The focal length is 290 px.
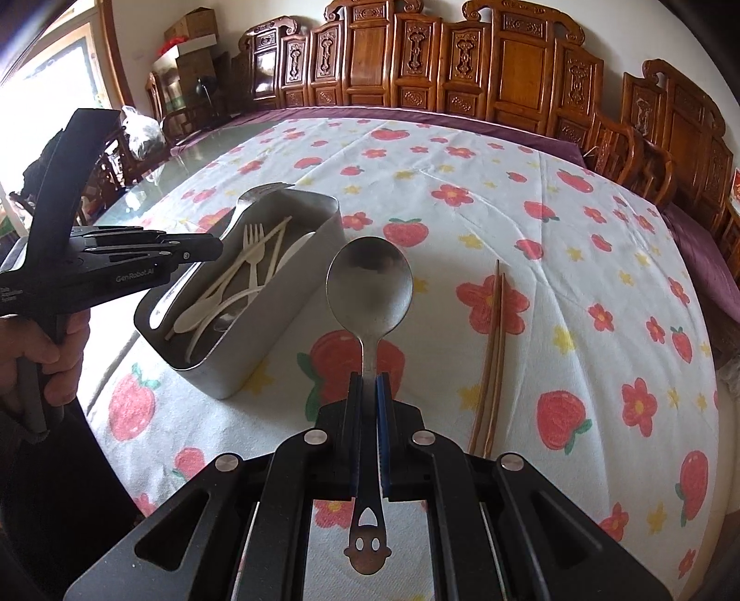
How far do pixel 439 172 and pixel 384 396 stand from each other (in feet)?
1.272

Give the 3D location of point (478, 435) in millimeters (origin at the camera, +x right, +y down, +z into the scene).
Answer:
(75, 84, 171)

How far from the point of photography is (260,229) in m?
0.292

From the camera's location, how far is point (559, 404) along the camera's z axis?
17.4cm

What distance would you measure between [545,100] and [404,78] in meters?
0.613

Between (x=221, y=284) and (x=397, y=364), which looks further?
(x=221, y=284)

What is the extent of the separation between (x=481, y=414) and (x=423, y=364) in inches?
2.25

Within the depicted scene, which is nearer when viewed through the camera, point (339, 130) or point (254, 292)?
point (254, 292)

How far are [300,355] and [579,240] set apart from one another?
1.154 ft

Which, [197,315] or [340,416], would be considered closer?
[340,416]

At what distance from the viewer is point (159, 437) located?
178mm

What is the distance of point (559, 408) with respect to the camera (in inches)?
6.79

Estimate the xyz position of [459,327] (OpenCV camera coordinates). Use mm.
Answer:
(74, 12, 224)

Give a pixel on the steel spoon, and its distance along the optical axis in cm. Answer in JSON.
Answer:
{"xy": [369, 289], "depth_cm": 14.5}

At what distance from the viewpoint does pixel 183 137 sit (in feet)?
3.963

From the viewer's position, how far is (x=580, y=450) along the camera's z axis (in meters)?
0.149

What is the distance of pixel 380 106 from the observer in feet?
3.513

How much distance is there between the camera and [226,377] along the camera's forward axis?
183 mm
